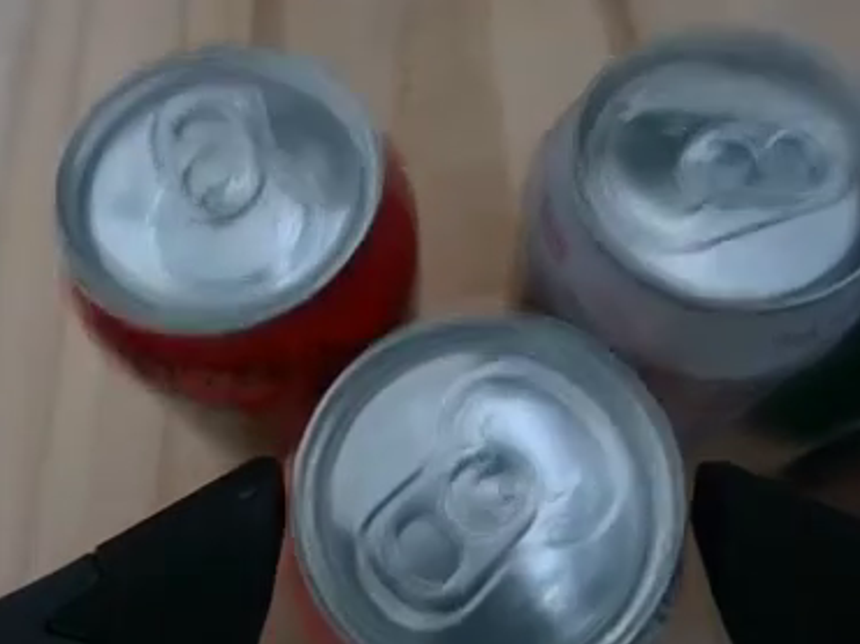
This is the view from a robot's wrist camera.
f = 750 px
For a straight-on approach to the red can, what lateral and vertical repositioning does the gripper need first?
left: 3 mm, down: 1 mm
